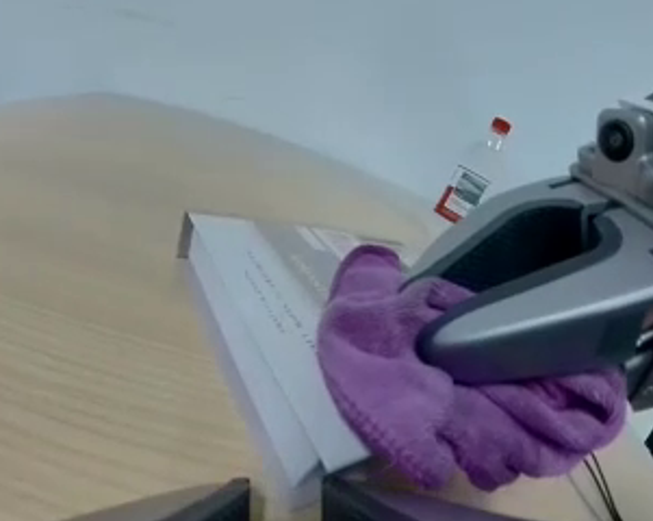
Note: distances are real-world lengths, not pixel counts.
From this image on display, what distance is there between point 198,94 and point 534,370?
997 mm

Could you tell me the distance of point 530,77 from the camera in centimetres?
87.1

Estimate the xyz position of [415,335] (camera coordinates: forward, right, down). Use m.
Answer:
(0.112, 0.032, 0.026)

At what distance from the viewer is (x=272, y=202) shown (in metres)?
0.388

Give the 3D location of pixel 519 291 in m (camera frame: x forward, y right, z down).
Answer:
(0.106, 0.066, 0.009)

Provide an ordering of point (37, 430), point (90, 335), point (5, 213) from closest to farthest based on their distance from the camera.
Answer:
point (37, 430) → point (90, 335) → point (5, 213)

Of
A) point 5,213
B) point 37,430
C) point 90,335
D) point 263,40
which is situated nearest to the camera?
point 37,430

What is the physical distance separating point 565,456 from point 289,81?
0.965 m

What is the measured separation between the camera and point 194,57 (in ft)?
2.627

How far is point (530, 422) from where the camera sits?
0.098 m

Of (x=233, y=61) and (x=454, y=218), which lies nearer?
(x=454, y=218)

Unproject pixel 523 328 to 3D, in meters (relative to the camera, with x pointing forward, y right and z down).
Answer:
(0.096, 0.063, 0.020)

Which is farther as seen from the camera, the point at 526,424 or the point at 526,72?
the point at 526,72

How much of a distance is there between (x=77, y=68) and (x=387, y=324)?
115.1cm

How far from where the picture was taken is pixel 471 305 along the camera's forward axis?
0.359 ft

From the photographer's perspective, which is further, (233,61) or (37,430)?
(233,61)

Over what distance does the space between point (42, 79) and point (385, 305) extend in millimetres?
1226

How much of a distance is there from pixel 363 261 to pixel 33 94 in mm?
1217

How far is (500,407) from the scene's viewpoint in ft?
0.337

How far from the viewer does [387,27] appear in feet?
2.650

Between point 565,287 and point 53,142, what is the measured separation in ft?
1.610

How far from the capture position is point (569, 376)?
0.330 feet

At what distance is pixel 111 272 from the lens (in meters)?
0.166
